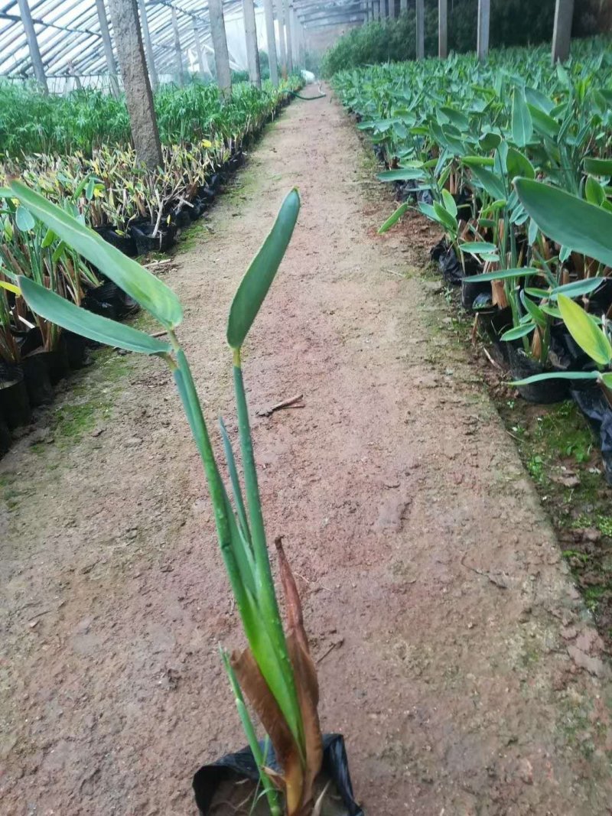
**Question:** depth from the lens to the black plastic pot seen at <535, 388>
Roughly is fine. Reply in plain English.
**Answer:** 1386 mm.

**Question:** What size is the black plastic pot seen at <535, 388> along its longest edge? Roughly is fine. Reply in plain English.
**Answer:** Somewhere around 142 mm.

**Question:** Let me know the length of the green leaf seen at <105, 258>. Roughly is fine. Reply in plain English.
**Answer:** It's about 190 mm long.

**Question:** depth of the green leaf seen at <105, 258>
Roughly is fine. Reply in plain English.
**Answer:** Its depth is about 671 mm.

